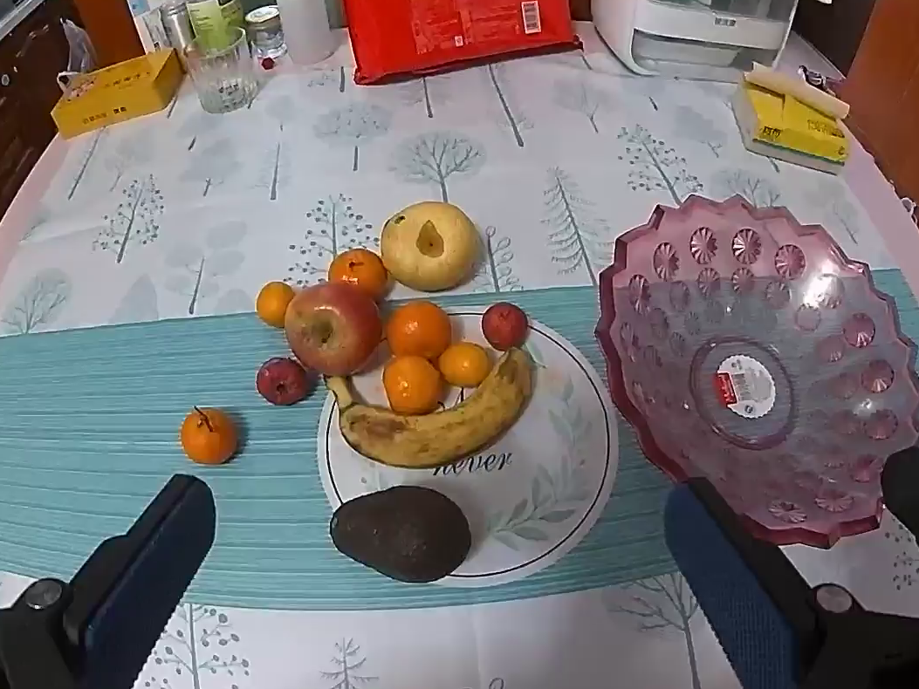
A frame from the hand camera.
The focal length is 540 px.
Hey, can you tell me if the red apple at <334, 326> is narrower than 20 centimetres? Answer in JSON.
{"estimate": true}
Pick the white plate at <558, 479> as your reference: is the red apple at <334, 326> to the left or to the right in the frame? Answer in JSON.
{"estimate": "left"}
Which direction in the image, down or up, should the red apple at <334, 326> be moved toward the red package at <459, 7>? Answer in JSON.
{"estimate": "up"}
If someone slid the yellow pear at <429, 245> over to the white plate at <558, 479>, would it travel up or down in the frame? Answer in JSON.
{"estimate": "down"}
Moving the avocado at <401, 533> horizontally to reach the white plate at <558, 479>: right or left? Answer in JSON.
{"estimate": "right"}
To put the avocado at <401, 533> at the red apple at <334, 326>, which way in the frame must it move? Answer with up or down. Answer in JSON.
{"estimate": "up"}
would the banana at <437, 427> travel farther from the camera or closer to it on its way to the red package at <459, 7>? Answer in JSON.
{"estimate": "farther"}
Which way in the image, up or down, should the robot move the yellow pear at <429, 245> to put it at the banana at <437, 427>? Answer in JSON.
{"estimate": "down"}
